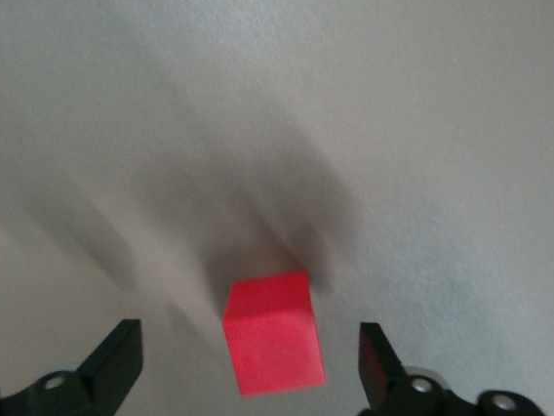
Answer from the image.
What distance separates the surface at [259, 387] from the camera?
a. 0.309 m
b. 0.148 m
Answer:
b
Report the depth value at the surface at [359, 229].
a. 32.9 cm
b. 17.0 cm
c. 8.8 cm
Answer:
b
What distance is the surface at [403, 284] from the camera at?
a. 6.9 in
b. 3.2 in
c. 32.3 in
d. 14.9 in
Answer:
a
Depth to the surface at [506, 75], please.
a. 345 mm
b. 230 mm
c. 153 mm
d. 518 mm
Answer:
c
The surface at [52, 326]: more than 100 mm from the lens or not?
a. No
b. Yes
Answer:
b
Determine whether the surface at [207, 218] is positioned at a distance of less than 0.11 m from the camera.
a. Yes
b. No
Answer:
b
